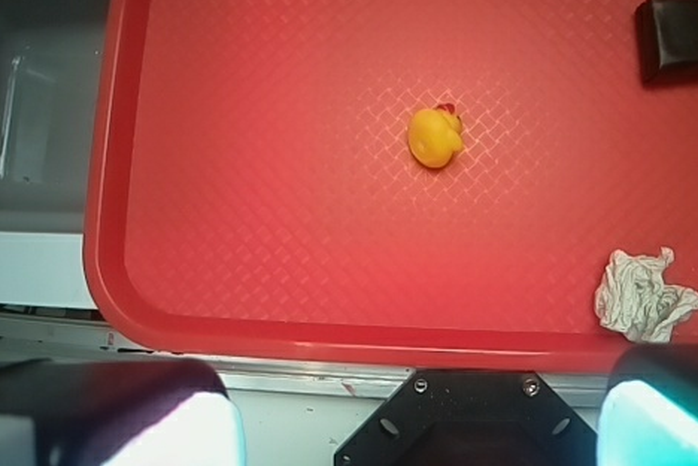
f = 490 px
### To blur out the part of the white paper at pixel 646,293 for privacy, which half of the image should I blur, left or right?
Right

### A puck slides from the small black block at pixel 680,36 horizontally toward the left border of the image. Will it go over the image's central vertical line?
Yes

